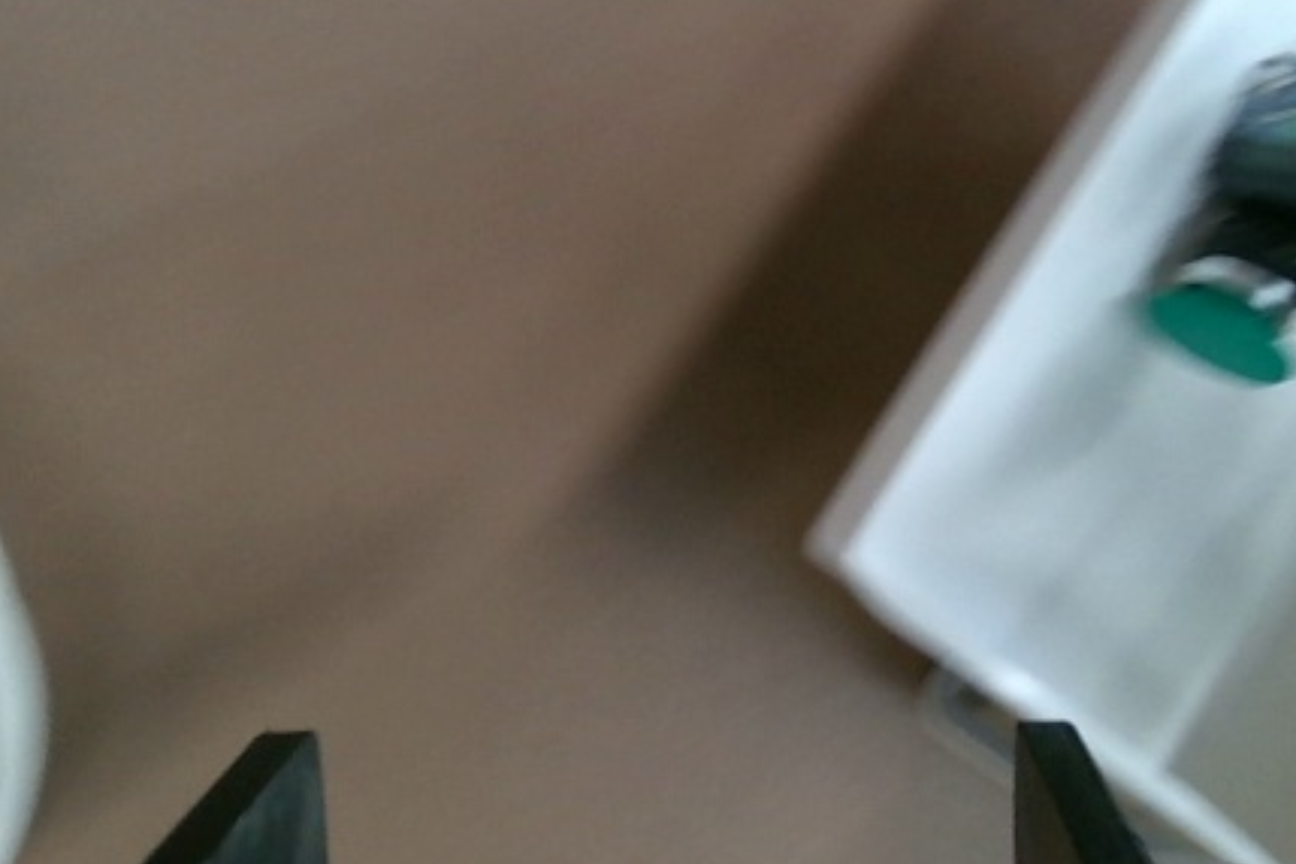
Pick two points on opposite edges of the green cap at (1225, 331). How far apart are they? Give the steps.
Actual span ≈ 3.6 cm
Edge pixels: (1155, 295), (1295, 366)
Apparent span = √((1295 − 1155)² + (366 − 295)²) = 157 px
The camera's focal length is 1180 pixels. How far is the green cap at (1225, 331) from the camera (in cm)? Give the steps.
Distance = focal length × actual span ÷ apparent span = 1180 × 3.6 ÷ 157 = 27.1 cm
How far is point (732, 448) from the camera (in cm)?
32.2
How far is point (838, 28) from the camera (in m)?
0.305
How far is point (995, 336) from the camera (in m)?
0.244
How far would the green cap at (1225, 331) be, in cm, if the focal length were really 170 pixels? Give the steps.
Distance = focal length × actual span ÷ apparent span = 170 × 3.6 ÷ 157 = 3.9 cm
